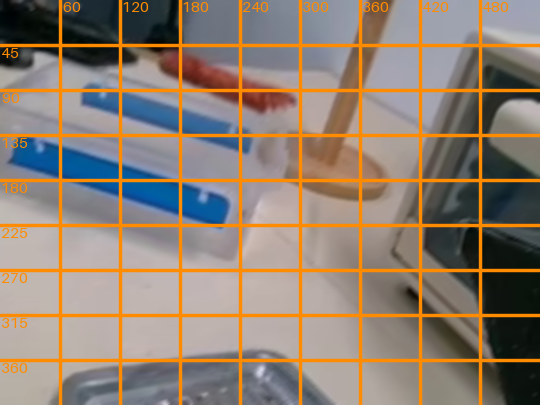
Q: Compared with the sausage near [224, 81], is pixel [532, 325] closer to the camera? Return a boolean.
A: True
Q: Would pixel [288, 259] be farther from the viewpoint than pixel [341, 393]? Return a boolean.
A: True
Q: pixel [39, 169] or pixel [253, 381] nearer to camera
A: Pixel [253, 381]
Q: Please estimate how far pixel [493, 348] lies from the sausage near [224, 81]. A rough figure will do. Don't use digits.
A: Thirty-seven centimetres
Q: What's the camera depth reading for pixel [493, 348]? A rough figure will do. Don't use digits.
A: Ten centimetres
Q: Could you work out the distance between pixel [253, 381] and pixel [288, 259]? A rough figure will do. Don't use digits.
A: Sixteen centimetres
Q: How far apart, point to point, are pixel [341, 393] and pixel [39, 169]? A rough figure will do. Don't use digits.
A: Twenty-three centimetres
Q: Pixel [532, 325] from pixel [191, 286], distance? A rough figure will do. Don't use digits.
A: Thirty-six centimetres
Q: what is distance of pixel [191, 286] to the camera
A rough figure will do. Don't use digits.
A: Forty-four centimetres
